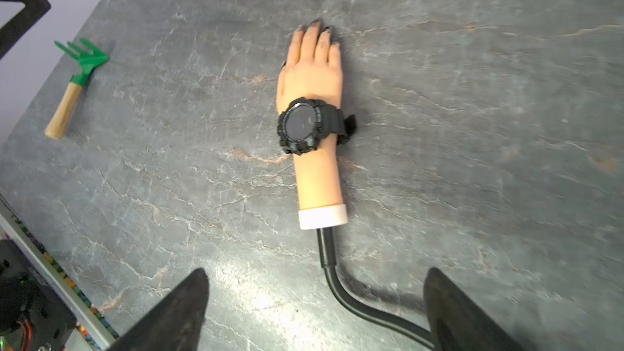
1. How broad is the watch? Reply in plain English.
Around 68 millimetres across.
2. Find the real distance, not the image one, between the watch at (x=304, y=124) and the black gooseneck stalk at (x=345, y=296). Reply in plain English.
Somewhere around 156 millimetres.
